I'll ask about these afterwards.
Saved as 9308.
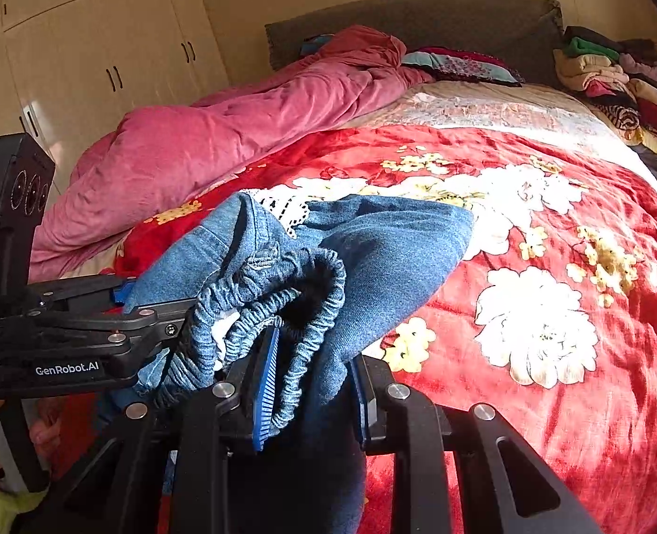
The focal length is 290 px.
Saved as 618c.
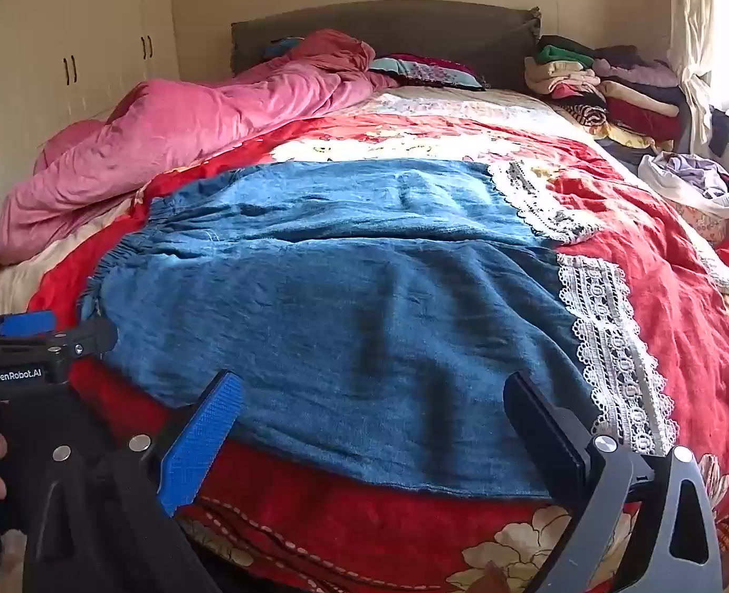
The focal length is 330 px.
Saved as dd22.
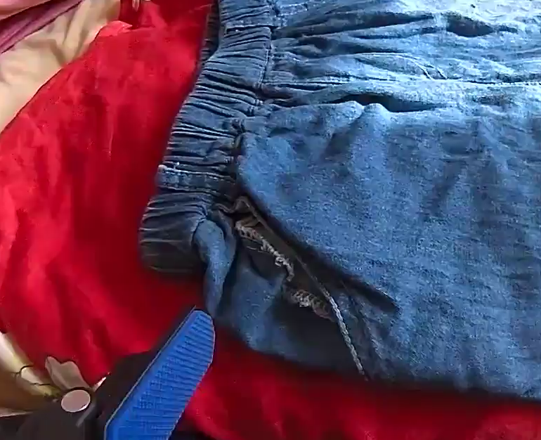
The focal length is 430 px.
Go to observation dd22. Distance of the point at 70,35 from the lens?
358 mm
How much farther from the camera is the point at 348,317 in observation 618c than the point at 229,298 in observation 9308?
105 mm
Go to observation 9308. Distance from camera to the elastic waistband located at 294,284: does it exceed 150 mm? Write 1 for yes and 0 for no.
0
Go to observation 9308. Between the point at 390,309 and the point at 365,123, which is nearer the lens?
The point at 390,309
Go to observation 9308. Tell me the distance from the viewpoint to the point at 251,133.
525 mm
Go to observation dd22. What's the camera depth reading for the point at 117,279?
194 mm
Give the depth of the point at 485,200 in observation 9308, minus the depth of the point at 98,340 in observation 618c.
141 mm
